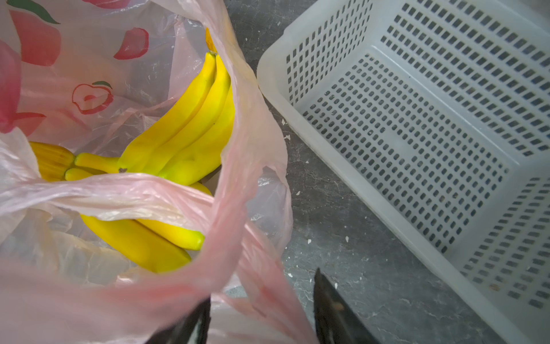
What lateral offset do the fingertips have to make up to be aligned with the white perforated basket seen at (416, 134), in millimeters? Count left as positive.
=> -225
What is the up/down distance the TCP must travel in the tool frame to align with the white perforated basket seen at (416, 134), in millimeters? Positive means down.
=> -7
How much does the wrist need to advance for the fingertips to be even with the white perforated basket seen at (416, 134), in millimeters?
=> 220
